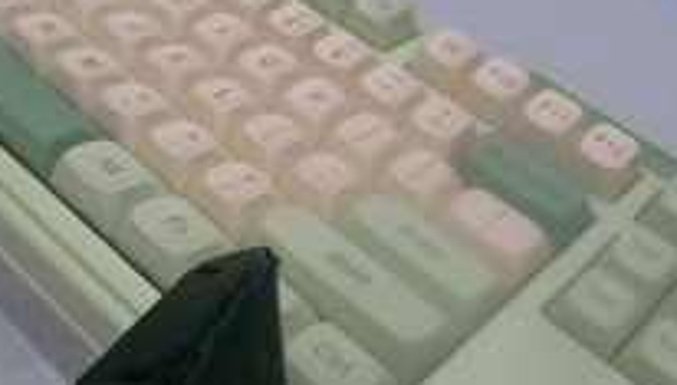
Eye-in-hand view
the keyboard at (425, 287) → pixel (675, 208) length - 7.3 cm.
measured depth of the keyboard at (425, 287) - 15.5 cm.
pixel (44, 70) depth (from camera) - 20.1 cm.
